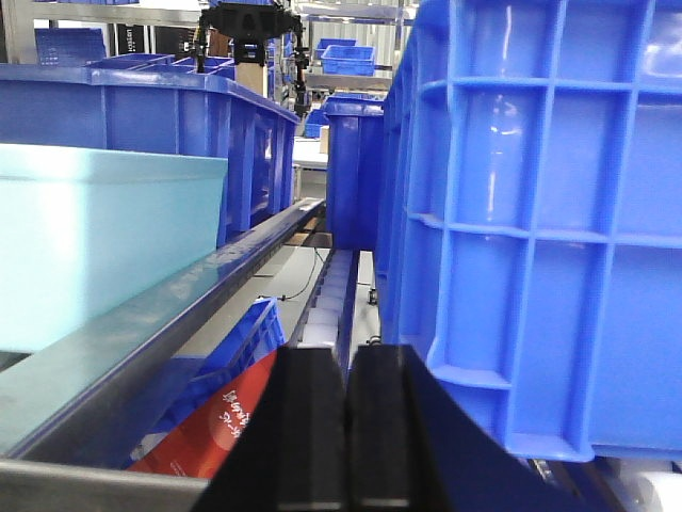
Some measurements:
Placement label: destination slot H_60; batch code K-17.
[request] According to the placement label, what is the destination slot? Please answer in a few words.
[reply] Slot H_60
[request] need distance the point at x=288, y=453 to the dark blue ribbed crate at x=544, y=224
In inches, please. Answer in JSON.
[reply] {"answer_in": 5.8}
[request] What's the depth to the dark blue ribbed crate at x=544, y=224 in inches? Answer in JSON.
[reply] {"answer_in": 7.6}
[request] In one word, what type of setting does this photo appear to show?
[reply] Warehouse
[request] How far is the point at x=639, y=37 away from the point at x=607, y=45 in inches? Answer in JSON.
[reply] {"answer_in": 0.4}
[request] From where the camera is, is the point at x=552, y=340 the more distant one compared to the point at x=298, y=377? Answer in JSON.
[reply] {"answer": true}
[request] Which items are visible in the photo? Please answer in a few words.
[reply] Plastic bins, metal rails, a red item, shelving
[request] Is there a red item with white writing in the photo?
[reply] Yes, there is a red item with white writing.
